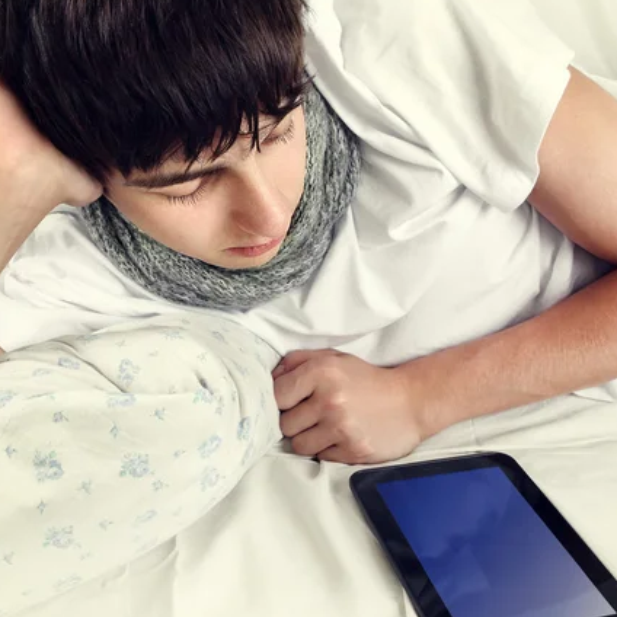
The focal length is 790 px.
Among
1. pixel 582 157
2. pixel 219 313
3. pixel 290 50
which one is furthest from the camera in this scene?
pixel 219 313

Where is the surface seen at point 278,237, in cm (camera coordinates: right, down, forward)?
(-2, -5, 58)

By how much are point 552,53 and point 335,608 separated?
1.45ft

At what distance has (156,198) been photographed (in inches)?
21.6

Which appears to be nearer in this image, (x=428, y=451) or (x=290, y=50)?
(x=290, y=50)

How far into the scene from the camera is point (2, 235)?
601 millimetres

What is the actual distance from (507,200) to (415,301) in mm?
129

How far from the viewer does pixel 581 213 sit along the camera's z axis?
64cm

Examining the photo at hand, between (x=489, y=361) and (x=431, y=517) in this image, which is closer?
(x=431, y=517)

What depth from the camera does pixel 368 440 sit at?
656 millimetres

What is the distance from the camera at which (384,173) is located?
685mm

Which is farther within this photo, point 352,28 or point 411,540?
point 352,28

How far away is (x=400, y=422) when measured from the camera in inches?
26.7

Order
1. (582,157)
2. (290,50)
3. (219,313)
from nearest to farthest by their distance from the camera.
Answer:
1. (290,50)
2. (582,157)
3. (219,313)

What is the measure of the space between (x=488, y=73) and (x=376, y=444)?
32 cm

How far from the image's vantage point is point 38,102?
20.4 inches

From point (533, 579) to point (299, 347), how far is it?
0.32m

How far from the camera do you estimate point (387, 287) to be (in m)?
0.72

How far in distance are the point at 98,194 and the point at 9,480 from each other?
0.22 m

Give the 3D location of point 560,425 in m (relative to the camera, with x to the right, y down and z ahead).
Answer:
(0.22, 0.10, 0.70)

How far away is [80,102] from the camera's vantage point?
49cm

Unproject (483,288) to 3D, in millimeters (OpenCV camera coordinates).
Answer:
(164, -18, 732)

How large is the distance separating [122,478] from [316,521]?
0.50ft
